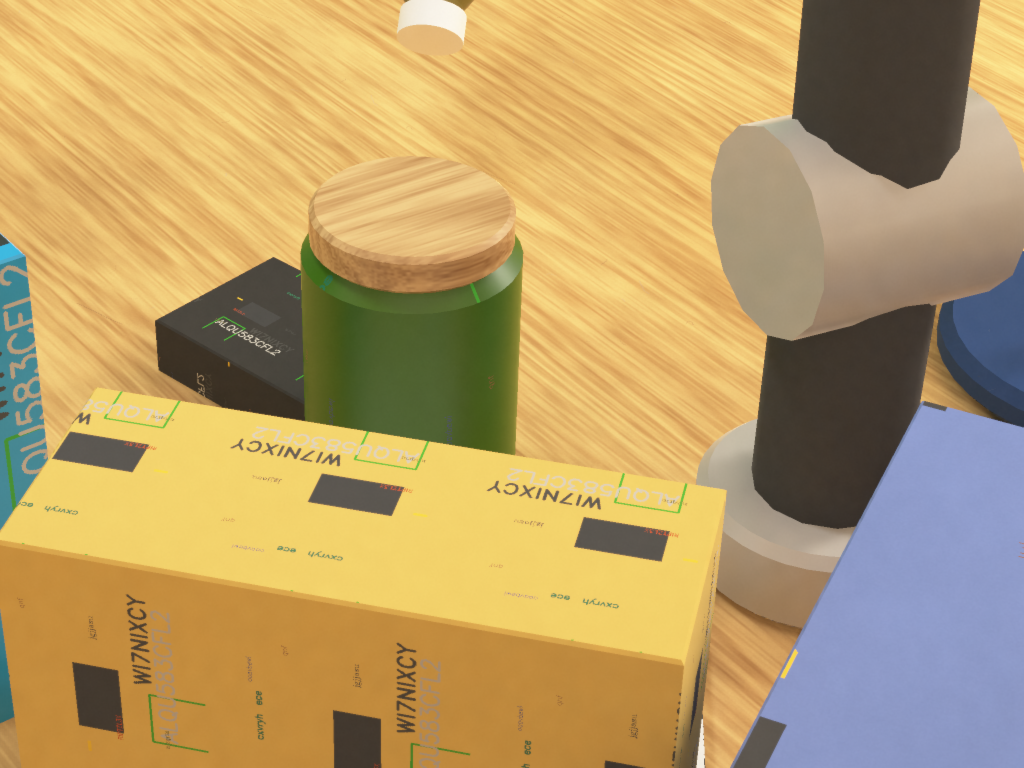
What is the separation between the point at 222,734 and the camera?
0.50 m

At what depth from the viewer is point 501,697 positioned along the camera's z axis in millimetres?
470

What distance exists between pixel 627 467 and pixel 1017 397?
0.533 feet

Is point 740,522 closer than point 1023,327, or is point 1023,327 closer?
point 740,522

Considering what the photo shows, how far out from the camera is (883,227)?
713 millimetres

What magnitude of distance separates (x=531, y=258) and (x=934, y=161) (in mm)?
315

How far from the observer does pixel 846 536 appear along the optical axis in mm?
793

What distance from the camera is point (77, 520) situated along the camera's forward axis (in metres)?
0.48

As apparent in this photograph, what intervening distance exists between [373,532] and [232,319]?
1.435 ft

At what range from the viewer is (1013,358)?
0.92m

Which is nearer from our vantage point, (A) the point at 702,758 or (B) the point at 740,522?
(A) the point at 702,758

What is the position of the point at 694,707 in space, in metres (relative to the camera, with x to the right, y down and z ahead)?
(0.042, 0.074, 0.508)

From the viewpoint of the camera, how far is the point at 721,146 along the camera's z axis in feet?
2.47

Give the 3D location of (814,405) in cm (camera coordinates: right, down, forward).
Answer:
(10.5, 0.7, 76.9)

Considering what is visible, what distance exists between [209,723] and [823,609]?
0.14m

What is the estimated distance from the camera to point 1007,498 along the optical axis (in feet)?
1.73

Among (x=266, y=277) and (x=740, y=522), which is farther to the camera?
(x=266, y=277)

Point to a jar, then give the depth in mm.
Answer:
(413, 303), 766 mm
